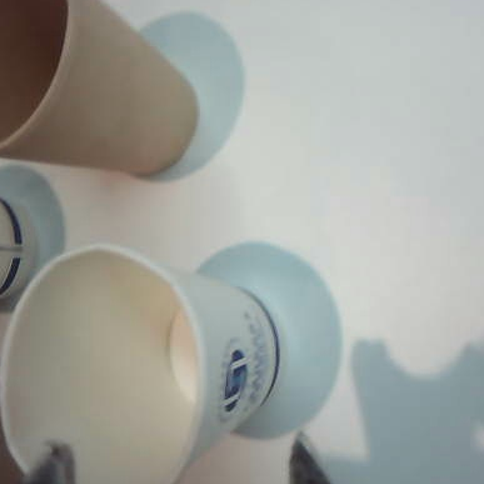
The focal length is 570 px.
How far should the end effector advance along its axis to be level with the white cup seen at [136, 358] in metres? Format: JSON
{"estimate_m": 0.102}
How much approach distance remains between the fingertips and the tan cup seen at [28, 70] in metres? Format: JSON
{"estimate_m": 0.160}
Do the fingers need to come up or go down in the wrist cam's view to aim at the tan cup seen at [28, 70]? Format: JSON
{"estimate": "up"}
